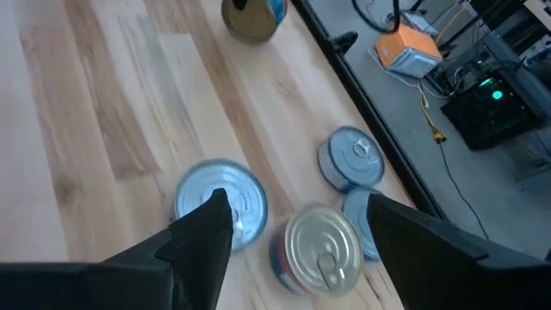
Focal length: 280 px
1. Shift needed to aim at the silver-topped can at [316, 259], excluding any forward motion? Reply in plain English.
Approximately 2.3 cm right and 12.2 cm down.
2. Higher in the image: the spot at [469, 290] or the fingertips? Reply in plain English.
In the image, the fingertips appear higher than the spot at [469, 290].
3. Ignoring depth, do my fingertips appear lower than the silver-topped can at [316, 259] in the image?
No.
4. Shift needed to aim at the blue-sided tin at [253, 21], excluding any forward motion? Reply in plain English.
Approximately 4.7 cm left and 9.6 cm up.
